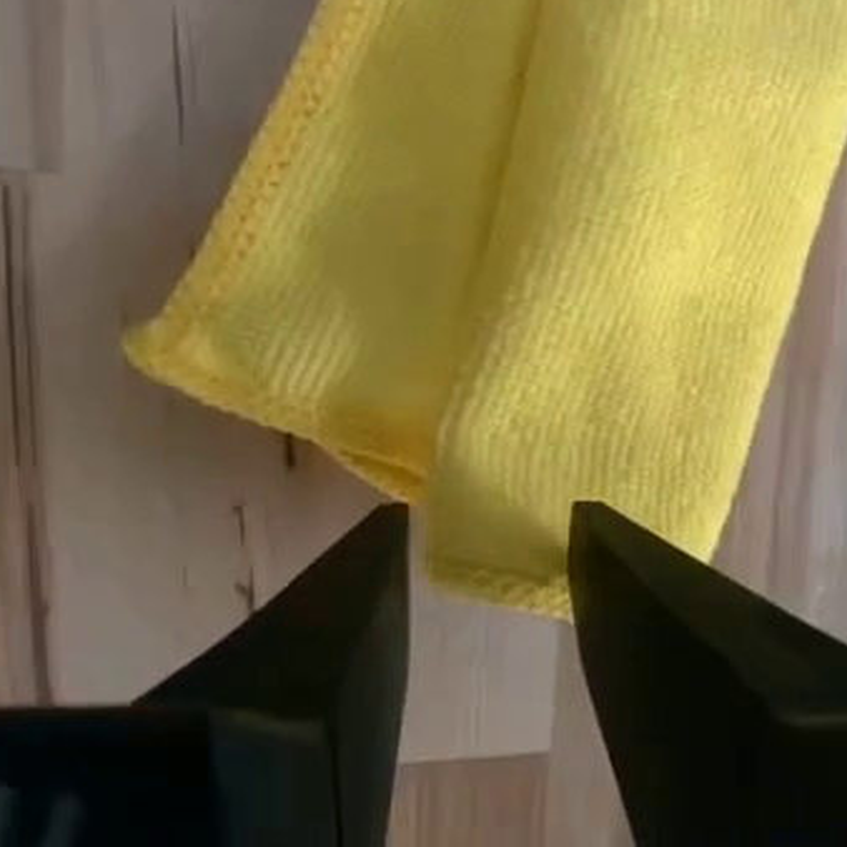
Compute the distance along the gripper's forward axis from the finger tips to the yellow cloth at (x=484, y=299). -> 2.4 cm.
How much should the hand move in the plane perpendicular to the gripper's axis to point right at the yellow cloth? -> 0.1 cm left, 2.7 cm up.
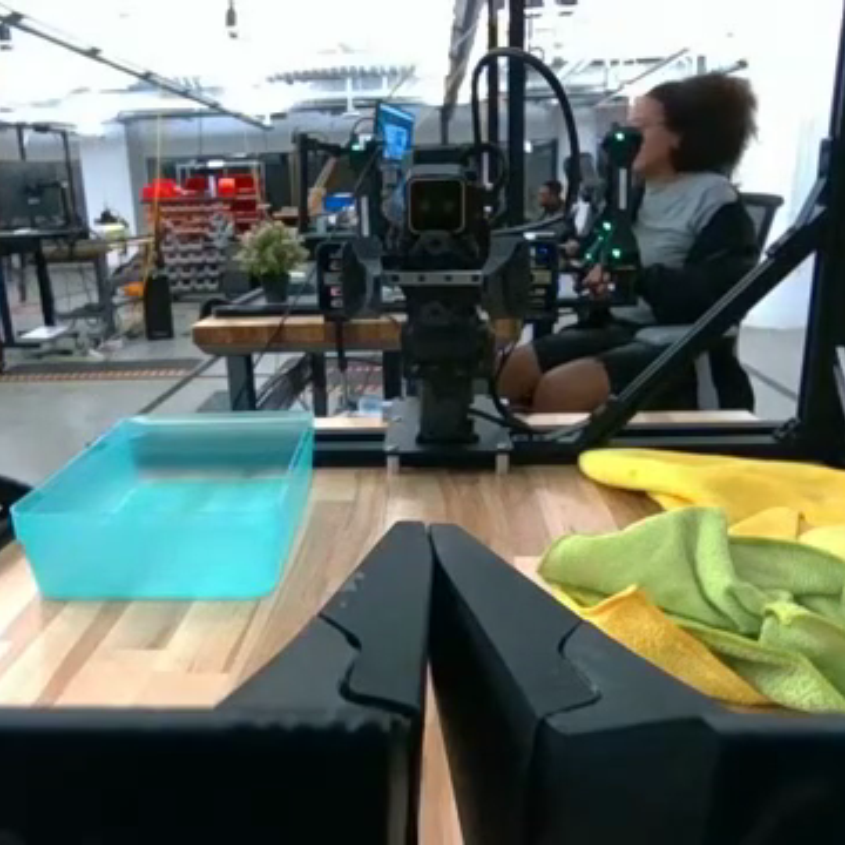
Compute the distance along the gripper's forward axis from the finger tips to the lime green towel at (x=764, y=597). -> 26.5 cm.
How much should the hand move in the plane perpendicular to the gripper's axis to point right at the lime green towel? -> 20.7 cm right, 17.4 cm down.
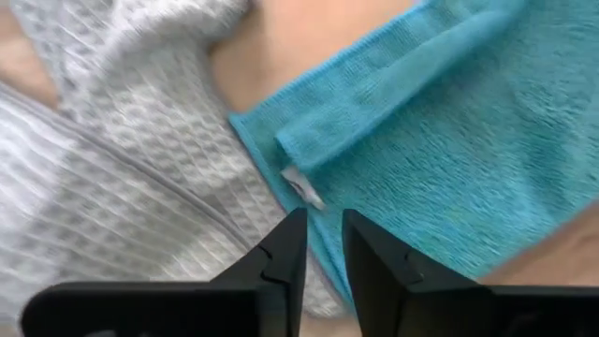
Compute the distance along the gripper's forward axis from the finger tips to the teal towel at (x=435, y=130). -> 8.2 cm.
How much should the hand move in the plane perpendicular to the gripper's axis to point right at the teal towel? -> 7.0 cm right, 1.7 cm up.
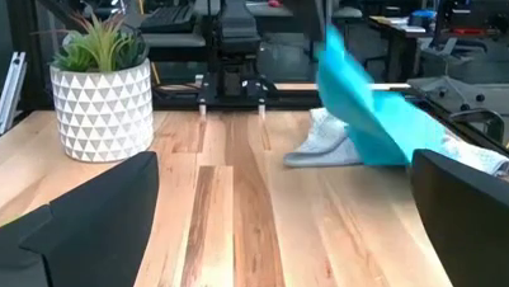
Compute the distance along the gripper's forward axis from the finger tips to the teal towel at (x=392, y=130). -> 31.3 cm.
